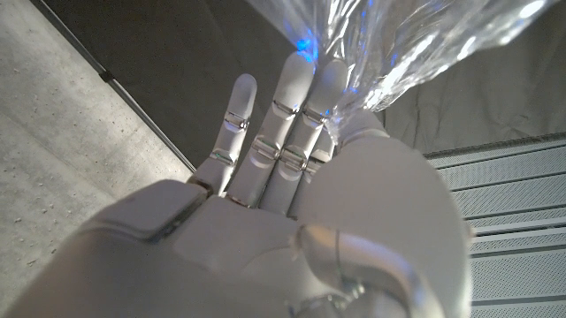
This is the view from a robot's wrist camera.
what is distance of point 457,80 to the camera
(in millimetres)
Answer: 528 mm.
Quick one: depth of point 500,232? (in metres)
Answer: 1.077 m.
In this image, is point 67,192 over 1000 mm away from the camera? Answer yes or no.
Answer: No.
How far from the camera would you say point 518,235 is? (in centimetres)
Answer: 103.6 cm.
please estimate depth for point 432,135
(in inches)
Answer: 25.4 in.
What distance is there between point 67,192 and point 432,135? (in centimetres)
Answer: 108.5 cm.
